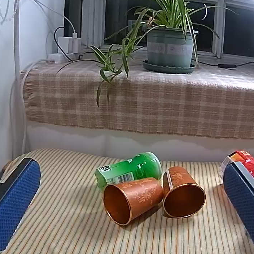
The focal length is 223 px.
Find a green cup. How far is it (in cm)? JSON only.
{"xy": [129, 174], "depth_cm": 38.6}
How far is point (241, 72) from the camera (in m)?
0.658
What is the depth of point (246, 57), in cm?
117.4
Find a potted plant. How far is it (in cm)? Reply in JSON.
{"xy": [169, 48], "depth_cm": 56.3}
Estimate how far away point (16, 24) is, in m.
0.483
